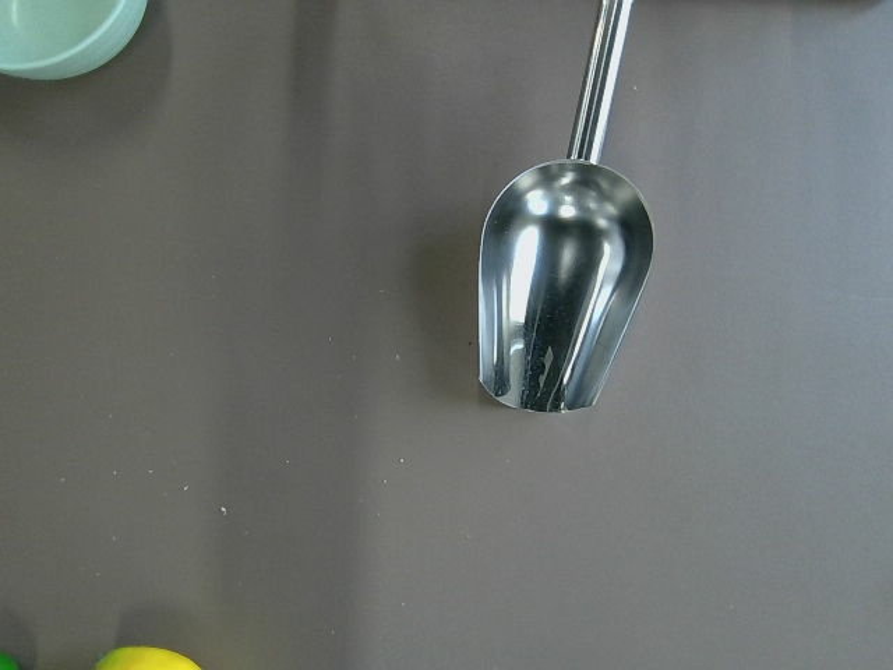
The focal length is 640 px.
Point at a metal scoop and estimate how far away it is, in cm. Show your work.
Position in the image: (565, 240)
Opposite edges: (493, 205), (645, 205)
Apparent size = 645 − 493 = 152 px
Physical size ≈ 8.3 cm
Depth = focal length × physical size ÷ apparent size = 640 × 8.3 ÷ 152 = 34.9 cm
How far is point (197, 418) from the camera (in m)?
0.398
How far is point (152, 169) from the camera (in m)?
0.405
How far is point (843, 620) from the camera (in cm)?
38.8
